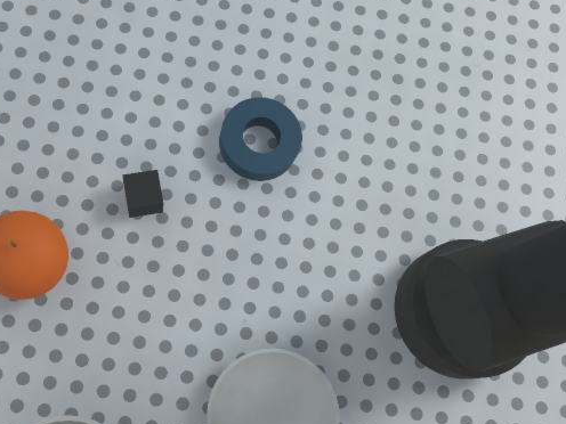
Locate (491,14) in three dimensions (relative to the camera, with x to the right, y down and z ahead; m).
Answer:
(0.193, -0.184, 0.673)

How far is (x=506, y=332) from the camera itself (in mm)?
452

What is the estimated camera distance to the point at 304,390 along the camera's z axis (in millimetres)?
541

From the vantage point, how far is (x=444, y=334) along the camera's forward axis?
1.685ft

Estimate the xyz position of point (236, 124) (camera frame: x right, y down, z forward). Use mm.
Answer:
(-38, -72, 577)

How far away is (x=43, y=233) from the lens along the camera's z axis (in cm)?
48.7

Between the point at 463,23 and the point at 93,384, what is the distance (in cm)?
46.1

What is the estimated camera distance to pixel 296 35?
2.069 feet

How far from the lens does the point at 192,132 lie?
0.59m

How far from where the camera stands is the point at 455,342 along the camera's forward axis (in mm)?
500

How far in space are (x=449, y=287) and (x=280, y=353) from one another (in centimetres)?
13.7

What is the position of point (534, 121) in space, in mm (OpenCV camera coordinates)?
(225, -81, 650)

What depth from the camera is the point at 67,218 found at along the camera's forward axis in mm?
549

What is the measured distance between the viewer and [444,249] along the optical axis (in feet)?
1.84
